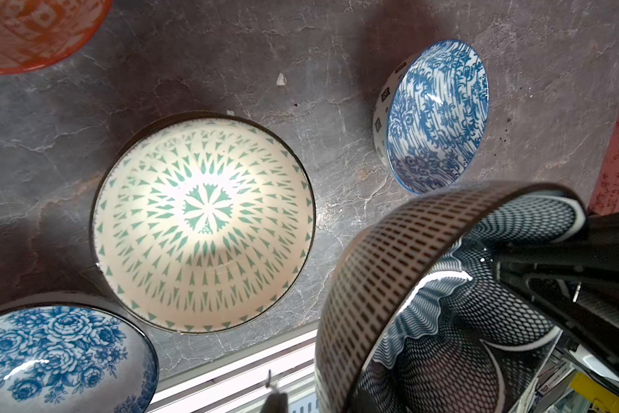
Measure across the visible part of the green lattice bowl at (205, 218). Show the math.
True span ≈ 11.4 cm
Edges: (92, 224), (314, 224)
Apparent span = 314 - 92 = 222 px
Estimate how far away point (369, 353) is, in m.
0.075
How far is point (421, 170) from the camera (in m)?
0.313
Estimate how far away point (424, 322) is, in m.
0.157
